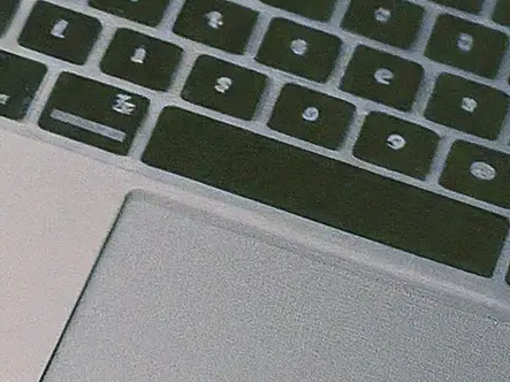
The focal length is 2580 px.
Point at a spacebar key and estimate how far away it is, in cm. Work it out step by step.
Position in the image: (326, 191)
Opposite edges: (152, 132), (501, 247)
Apparent size = sqrt((501 - 152)^2 + (247 - 132)^2) = 367 px
True size: about 8.8 cm
Distance = focal length * true size / apparent size = 2580 * 8.8 / 367 = 61.9 cm
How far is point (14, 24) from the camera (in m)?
0.640
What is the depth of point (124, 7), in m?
0.644
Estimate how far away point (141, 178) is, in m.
0.621
